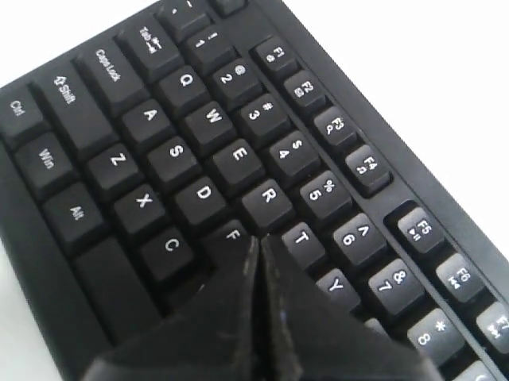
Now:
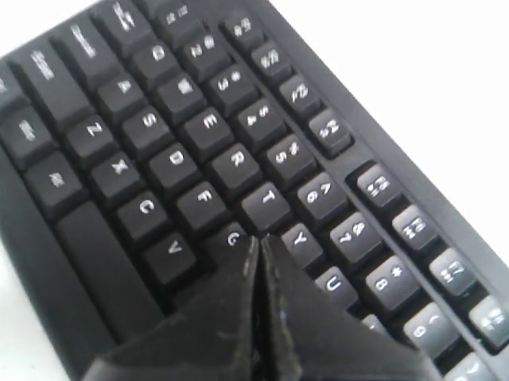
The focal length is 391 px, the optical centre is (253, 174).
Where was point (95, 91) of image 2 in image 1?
[119, 118]
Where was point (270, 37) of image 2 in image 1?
[305, 65]
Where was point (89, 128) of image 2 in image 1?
[113, 158]
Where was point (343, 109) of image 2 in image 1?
[381, 144]
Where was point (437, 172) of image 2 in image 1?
[476, 211]
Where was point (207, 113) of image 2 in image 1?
[237, 145]
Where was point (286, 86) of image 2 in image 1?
[321, 118]
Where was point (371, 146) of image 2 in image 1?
[411, 185]
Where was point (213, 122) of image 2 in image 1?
[243, 155]
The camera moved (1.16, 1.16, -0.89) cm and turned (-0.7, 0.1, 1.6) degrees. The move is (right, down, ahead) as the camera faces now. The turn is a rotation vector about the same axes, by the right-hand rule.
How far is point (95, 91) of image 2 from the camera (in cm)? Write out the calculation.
Same point in image 1: (119, 118)
Lens distortion: small
With the camera's turn undone = (119, 118) rotated by (0.7, -0.1, -1.6) degrees = (116, 117)
Shift in y = 117 - 91 = 26 px
Pixels from centre = 117 - 174 = -57 px
Depth = (focal length * move down - pixels from centre * move ahead) / shift = (391 * 1.16 - (-57) * (-0.89)) / 26 = (453.56 - 50.73) / 26 = 402.83 / 26 = 15.5 cm
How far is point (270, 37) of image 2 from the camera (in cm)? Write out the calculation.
Same point in image 1: (305, 65)
Lens distortion: small
With the camera's turn undone = (305, 65) rotated by (0.7, -0.1, -1.6) degrees = (301, 58)
Shift in x = 301 - 270 = 31 px
Pixels from centre = 301 - 253 = 48 px
Depth = (focal length * move right - pixels from centre * move ahead) / shift = (391 * 1.16 - 48 * (-0.89)) / 31 = (453.56 - (-42.72)) / 31 = 496.28 / 31 = 16.0 cm
